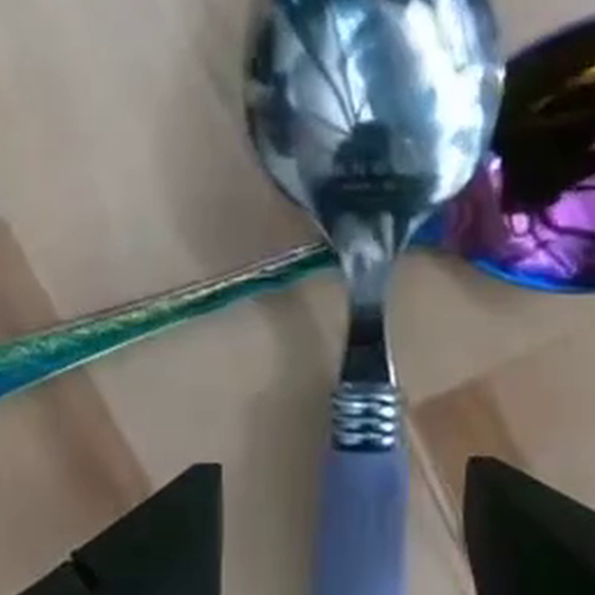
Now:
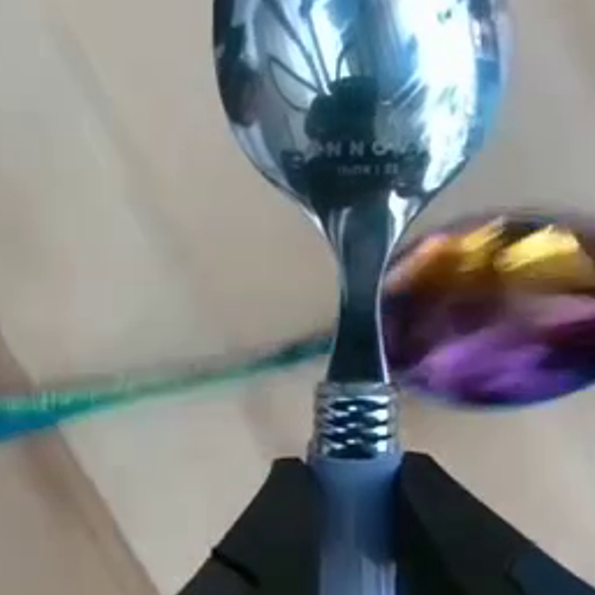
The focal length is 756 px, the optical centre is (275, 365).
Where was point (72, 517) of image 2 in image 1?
[100, 495]
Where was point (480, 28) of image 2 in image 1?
moved
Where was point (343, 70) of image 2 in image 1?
moved
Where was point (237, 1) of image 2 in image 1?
moved
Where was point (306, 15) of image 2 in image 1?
moved
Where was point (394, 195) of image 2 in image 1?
moved
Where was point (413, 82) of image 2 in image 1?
moved
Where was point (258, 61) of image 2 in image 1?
moved
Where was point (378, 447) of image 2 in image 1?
moved
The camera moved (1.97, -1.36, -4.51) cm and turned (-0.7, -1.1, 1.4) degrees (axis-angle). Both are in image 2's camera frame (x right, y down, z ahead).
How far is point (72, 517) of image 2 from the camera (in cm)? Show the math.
In image 1: (100, 495)
Lens distortion: small
Without the rotation = (100, 495) rotated by (0.7, 1.1, -1.4) degrees = (119, 489)
Shift in x = 119 - 72 = 47 px
Pixels from centre = 119 - 275 = -156 px
Depth = (focal length * move right - pixels from centre * move ahead) / shift = (756 * 1.97 - (-156) * (-4.51)) / 47 = (1489.32 - 703.56) / 47 = 785.76 / 47 = 16.7 cm
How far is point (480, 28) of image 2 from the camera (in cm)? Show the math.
In image 1: it moved, so can't triangulate
Depth ≈ 8.8 cm
